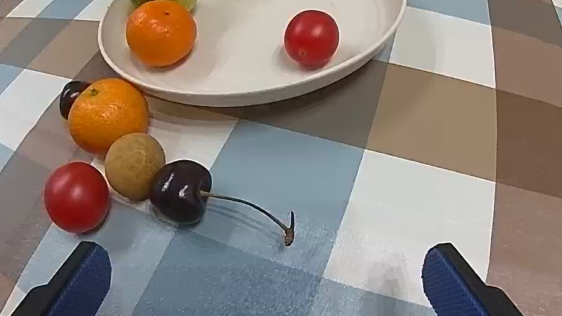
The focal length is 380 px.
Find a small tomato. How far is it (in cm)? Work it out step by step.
Pixel: (311, 38)
Edges: (291, 20), (333, 56)
Span in the image = √((333 − 291)² + (56 − 20)²) = 55 px
Actual span ≈ 2.9 cm
Depth = focal length × actual span ÷ span in the image = 380 × 2.9 ÷ 55 = 20.0 cm
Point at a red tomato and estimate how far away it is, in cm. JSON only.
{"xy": [77, 197], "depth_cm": 14.7}
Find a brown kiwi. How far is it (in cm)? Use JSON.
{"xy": [134, 166], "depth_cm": 15.6}
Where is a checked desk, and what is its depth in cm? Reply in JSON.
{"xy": [435, 147], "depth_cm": 16.9}
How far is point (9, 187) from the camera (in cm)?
18.6
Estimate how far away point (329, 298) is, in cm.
13.5
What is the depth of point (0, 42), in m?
0.297
